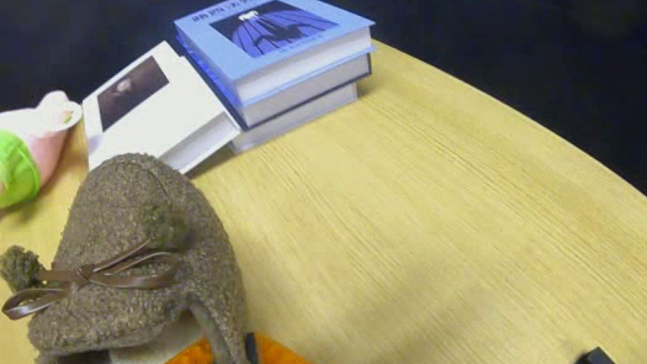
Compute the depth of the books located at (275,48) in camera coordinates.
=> About 370 millimeters from the camera.
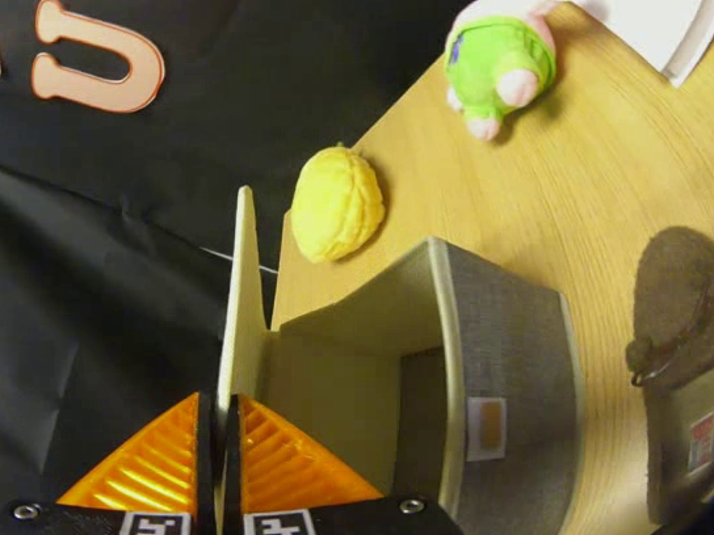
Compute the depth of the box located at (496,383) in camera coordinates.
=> About 220 millimeters from the camera.
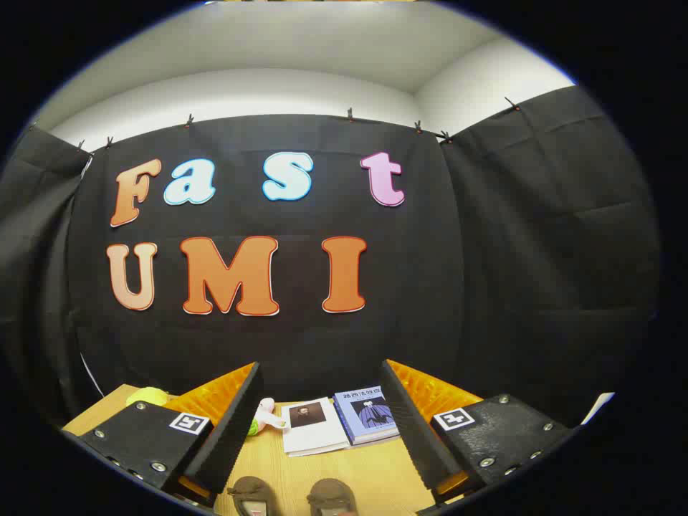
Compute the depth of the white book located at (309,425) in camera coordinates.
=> About 470 millimeters from the camera.
